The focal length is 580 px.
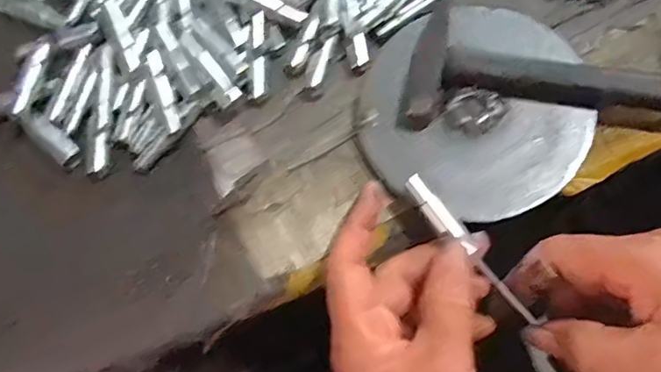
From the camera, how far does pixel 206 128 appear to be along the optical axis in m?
0.351

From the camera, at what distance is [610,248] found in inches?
9.88

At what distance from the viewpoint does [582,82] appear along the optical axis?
30.8cm

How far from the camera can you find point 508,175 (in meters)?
0.307

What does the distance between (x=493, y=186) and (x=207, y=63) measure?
0.576 feet

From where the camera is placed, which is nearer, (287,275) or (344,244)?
(344,244)

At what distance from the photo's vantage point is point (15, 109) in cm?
35.1

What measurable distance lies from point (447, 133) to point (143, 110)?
17.9cm

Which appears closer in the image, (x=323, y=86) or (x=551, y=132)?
(x=551, y=132)

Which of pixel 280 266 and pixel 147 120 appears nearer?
pixel 280 266

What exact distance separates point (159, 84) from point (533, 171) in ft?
0.703

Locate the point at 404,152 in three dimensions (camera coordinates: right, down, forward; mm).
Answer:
(41, -18, 314)

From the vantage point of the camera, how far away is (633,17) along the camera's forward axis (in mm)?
331

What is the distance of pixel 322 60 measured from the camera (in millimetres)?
340

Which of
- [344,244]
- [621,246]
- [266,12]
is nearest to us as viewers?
[621,246]

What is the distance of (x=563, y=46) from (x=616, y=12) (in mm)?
49

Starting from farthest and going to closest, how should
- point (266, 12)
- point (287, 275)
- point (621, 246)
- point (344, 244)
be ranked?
point (266, 12) → point (287, 275) → point (344, 244) → point (621, 246)

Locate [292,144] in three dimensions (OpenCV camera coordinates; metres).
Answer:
(-0.021, -0.024, 0.337)

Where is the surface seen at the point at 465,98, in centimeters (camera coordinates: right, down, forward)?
(7.4, -4.8, 31.5)

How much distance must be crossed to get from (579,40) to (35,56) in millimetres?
325

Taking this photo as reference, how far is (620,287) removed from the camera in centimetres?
24.5

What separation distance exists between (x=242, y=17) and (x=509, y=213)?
0.634 feet

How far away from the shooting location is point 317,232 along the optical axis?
31.9 cm
